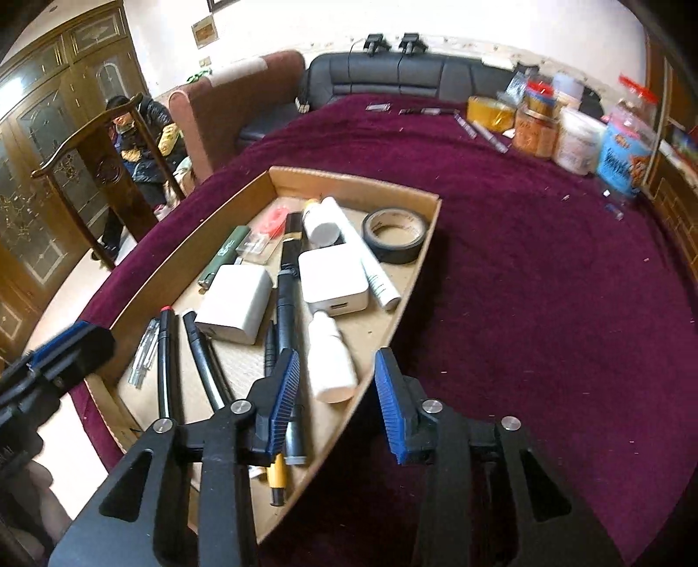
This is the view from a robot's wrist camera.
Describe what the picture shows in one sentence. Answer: A gripper with blue pads is held over a table with a dark purple cloth, where a shallow box holds pens, white chargers or adapters, a bottle and tape, with jars and a dark sofa in the background.
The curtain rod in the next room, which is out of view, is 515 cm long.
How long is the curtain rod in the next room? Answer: The curtain rod in the next room is 515 cm long.
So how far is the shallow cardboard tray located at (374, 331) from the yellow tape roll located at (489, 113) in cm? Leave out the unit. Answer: 50.4
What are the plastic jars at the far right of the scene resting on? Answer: The jars are resting on the table covered with a dark purple cloth.
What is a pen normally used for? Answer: Writing or drawing
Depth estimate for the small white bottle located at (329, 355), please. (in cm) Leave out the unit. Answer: 15.4
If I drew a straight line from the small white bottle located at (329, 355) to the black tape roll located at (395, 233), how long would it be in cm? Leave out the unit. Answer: 13.4
